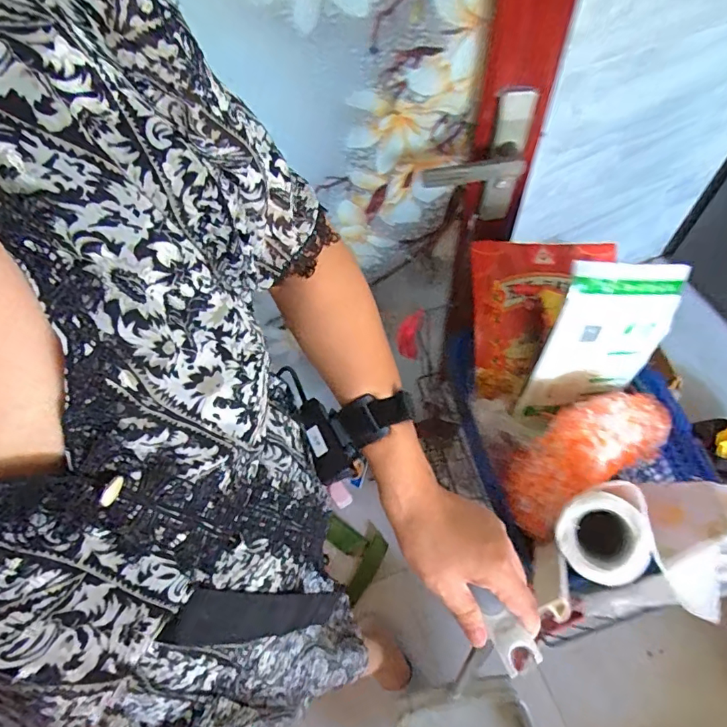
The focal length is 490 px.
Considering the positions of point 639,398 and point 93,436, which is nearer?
point 93,436

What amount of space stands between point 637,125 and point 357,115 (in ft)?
3.011

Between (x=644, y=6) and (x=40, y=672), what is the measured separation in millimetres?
1181

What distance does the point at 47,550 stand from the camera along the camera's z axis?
0.656ft

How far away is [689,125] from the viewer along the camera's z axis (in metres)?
1.202

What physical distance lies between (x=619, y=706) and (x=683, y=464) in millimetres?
843

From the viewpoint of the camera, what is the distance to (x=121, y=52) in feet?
0.646

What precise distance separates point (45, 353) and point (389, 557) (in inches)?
48.16

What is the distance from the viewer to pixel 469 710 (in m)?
1.009

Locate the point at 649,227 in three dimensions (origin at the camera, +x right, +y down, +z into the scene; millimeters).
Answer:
(867, -411, 1493)

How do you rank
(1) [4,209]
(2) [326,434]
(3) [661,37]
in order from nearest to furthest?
(1) [4,209]
(2) [326,434]
(3) [661,37]

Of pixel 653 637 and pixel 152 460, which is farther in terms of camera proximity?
pixel 653 637

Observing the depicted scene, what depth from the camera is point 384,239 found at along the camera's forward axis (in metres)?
0.731

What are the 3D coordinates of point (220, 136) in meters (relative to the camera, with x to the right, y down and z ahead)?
(-0.067, -0.107, 0.231)

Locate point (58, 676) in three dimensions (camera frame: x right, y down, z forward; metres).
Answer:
(-0.119, 0.122, 0.192)

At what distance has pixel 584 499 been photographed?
1.554 ft

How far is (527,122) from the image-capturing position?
1.785 ft

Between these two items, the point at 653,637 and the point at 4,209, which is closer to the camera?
the point at 4,209

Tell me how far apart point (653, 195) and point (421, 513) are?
141.1cm

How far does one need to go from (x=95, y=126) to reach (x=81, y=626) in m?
0.201

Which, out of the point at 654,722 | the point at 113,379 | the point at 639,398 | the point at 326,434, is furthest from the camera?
the point at 654,722

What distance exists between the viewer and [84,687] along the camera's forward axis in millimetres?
198

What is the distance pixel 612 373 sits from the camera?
1.956 feet
